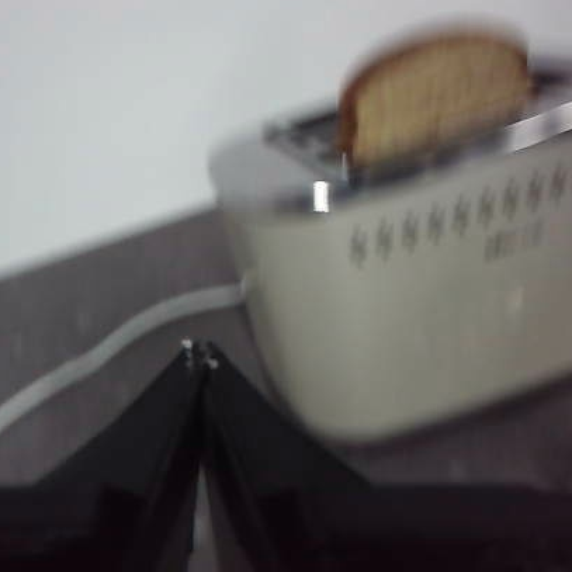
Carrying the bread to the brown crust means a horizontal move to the left in the frame.
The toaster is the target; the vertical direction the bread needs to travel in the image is down.
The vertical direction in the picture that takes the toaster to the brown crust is up.
